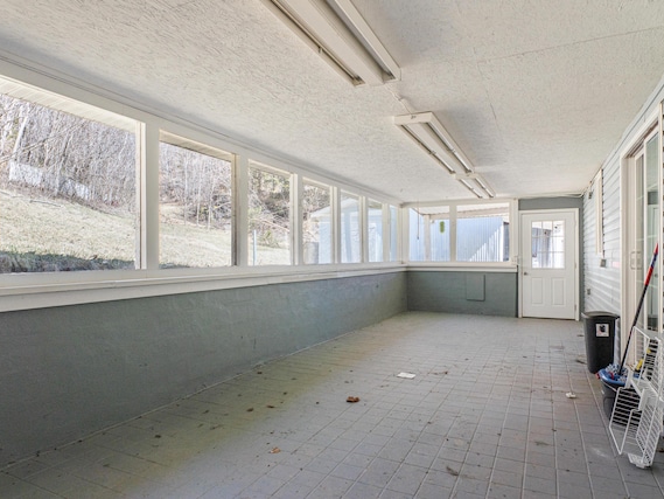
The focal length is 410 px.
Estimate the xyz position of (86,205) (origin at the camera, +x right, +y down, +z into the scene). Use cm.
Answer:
(-179, -32, 301)

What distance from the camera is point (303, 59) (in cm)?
256

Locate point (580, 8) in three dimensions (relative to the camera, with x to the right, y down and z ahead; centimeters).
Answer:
(121, -117, 203)

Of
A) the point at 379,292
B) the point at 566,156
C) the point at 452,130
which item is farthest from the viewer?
the point at 379,292

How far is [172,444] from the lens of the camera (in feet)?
8.96

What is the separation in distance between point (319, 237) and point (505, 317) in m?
4.55

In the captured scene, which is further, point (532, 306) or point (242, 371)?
point (532, 306)

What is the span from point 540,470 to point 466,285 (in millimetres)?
6601

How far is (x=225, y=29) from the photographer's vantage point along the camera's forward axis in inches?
87.6

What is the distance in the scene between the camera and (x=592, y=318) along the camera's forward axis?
411 cm

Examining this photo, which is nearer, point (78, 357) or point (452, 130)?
point (78, 357)

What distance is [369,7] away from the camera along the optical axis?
6.63 ft

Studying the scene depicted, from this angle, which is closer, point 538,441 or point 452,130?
point 538,441

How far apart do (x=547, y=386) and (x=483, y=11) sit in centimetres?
339

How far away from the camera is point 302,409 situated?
335 centimetres

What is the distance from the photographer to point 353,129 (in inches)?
157

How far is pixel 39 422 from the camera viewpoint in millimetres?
2578

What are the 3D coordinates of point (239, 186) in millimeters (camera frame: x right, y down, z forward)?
(-998, -681, 4460)

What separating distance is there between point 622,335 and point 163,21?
4.77 m

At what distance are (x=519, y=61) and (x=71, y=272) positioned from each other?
10.7 ft

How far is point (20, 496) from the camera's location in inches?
84.2

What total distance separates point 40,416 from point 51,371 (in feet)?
0.91

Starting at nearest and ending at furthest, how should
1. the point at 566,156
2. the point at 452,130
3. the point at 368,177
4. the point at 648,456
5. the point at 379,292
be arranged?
the point at 648,456 < the point at 452,130 < the point at 566,156 < the point at 368,177 < the point at 379,292
